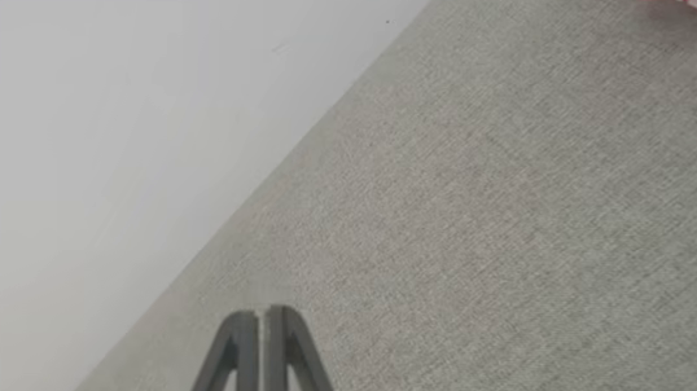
Taking the point at (507, 212) as the reference, the point at (236, 154) is farther away by 406 millimeters.
The point at (468, 368) lies at roughly 222 millimeters from the camera.
The point at (627, 206) lies at roughly 218 millimeters from the camera.
